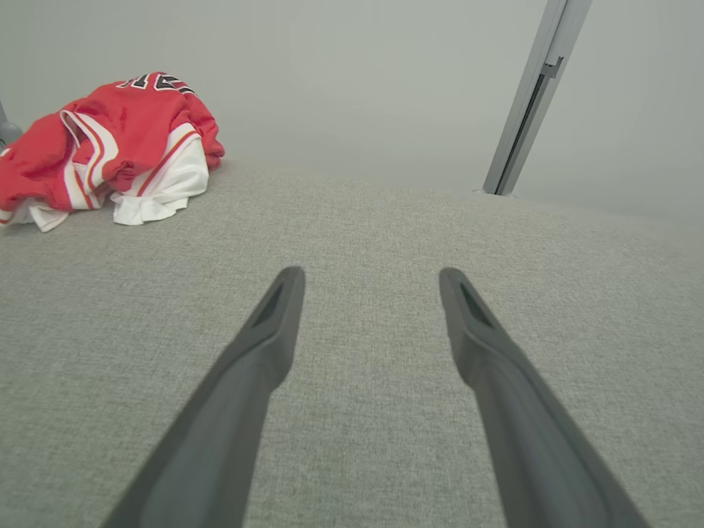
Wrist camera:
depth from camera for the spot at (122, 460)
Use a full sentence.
The spot at (122, 460) is at a depth of 16.2 centimetres.

